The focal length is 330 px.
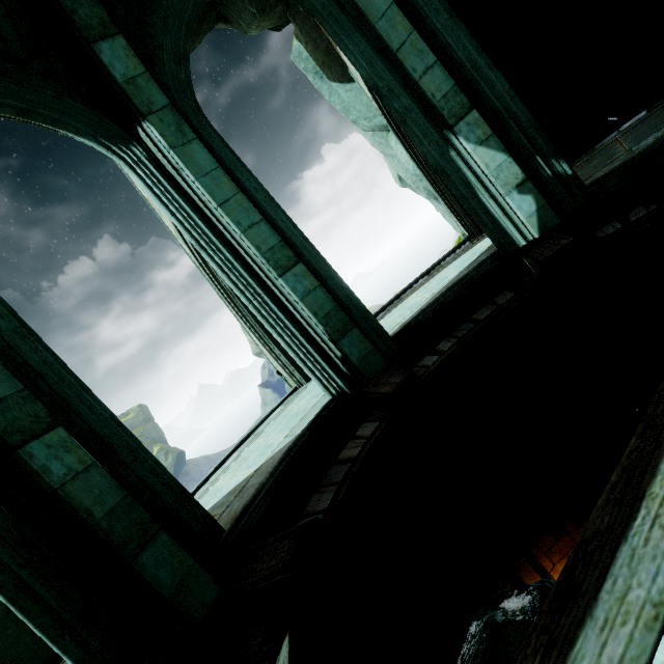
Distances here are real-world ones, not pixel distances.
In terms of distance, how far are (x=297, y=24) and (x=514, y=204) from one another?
6625 millimetres

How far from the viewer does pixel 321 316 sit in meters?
4.64

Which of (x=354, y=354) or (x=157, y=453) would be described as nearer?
(x=354, y=354)

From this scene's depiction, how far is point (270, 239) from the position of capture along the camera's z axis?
15.1 feet

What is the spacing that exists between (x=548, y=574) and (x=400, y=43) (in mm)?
12318

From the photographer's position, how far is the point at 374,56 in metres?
4.64

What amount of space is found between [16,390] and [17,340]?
70cm

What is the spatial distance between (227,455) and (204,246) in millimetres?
4754

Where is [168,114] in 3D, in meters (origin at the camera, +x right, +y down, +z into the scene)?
(-2.13, -2.83, 4.33)

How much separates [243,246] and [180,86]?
2486mm

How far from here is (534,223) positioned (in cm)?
466

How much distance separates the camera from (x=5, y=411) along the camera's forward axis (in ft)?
8.22

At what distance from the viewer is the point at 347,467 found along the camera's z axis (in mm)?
4199

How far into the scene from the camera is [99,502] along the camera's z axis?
2.60 m

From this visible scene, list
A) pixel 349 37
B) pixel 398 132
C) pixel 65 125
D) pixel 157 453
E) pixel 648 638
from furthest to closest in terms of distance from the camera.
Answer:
pixel 157 453 > pixel 398 132 > pixel 349 37 > pixel 65 125 > pixel 648 638

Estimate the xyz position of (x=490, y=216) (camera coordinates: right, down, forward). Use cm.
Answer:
(236, -172, 495)

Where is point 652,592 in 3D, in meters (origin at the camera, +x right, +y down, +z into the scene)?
(1.08, 0.88, 1.12)

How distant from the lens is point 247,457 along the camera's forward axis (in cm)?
612

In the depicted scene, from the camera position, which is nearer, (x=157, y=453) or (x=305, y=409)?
(x=305, y=409)

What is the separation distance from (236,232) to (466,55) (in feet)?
12.7

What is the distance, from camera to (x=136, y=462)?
10.6 ft

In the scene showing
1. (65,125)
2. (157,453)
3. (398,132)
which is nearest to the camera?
(65,125)
